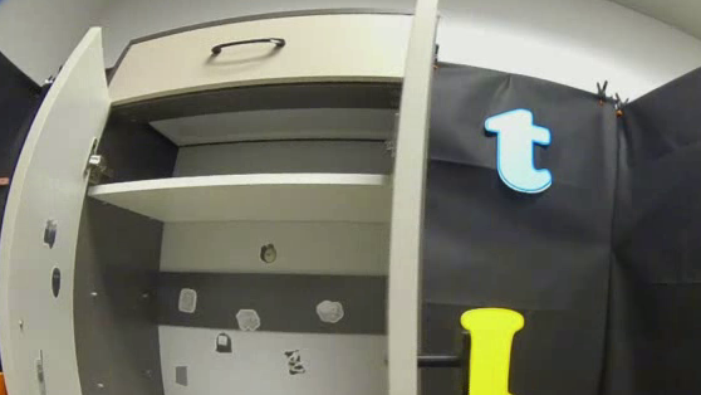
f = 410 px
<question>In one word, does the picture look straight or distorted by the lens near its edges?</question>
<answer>Distorted</answer>
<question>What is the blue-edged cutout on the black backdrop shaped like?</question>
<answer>A lowercase letter t</answer>
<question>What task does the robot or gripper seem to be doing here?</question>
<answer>It seems to be opening or looking into a piece of furniture with its doors open.</answer>
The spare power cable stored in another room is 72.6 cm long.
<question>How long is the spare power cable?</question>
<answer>The spare power cable is 72.6 cm long.</answer>
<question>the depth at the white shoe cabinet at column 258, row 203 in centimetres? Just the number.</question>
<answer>59.8</answer>
